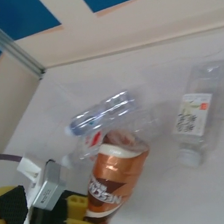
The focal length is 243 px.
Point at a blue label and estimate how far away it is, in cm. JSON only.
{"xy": [99, 113], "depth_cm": 54.4}
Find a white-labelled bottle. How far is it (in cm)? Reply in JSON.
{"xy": [196, 114], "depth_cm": 41.3}
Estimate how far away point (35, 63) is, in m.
0.917
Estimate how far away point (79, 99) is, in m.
0.689
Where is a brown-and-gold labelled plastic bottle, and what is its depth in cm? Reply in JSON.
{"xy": [117, 176], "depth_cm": 27.6}
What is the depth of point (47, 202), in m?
0.276
